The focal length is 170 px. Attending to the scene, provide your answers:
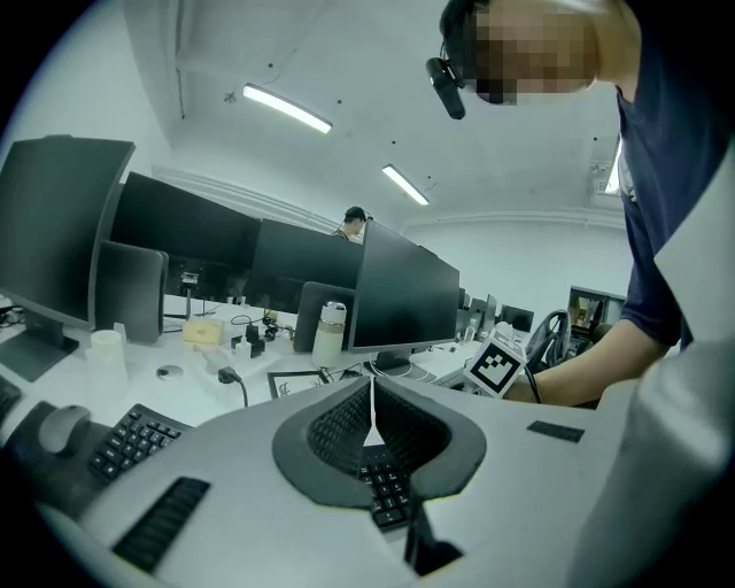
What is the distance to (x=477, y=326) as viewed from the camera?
1.38m

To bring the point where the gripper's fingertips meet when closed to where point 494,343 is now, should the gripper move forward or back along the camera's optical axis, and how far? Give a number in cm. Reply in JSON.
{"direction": "forward", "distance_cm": 9.0}

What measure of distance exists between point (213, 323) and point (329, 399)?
602mm

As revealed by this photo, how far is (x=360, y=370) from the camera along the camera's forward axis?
54.8 cm

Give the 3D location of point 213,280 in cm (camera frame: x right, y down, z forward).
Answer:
(-61.5, -4.5, 55.1)

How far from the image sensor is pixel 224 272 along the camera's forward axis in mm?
589

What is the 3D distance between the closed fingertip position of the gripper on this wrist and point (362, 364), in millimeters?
524

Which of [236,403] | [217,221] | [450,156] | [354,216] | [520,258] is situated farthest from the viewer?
[520,258]

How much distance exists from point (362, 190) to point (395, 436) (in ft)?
14.38

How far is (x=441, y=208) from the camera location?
387.8 centimetres

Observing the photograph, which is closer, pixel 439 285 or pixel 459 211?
pixel 439 285

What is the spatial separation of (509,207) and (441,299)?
12.338 ft

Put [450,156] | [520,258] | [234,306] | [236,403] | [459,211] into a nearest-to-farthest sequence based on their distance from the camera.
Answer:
[236,403], [234,306], [450,156], [520,258], [459,211]

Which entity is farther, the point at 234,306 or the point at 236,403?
the point at 234,306

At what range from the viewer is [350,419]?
79 mm

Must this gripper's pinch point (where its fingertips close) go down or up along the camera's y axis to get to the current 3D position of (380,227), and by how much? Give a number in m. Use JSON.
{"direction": "up", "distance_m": 0.217}

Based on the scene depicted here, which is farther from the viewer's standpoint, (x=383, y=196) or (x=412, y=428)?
(x=383, y=196)

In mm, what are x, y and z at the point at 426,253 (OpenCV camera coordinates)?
(194, -130, 554)

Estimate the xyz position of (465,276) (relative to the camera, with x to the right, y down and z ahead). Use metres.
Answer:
(2.062, -0.337, 3.388)

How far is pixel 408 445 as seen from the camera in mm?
71

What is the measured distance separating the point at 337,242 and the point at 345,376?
0.55 m

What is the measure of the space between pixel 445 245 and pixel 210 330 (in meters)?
4.25

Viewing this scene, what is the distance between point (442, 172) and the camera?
2.84 meters

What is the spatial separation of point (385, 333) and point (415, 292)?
16.3 cm

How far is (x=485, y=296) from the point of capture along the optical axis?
3.06 meters

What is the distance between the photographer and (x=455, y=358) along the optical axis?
2.700ft

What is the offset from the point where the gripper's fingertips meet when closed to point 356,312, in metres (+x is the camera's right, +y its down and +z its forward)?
(-0.034, -0.006, 0.275)
